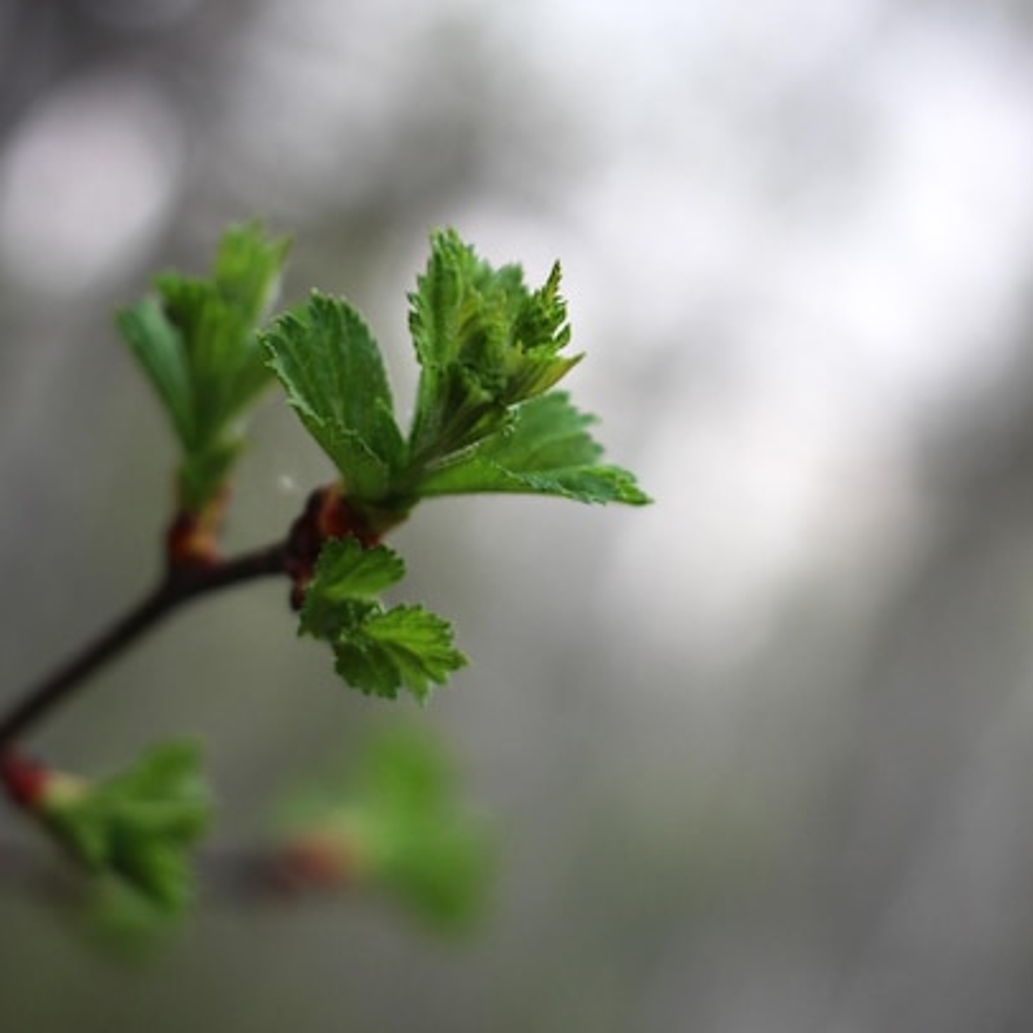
What would you say the width of the young leaf seen at (207, 354) is in mm? -> 7mm.
Give an estimate of the overall length of the young leaf seen at (207, 354). (Unit: mm) -> 14mm.
Find the distance between the reddish bud scale seen at (321, 530) and the young leaf seen at (207, 354). (Unit: mm) -> 13mm.
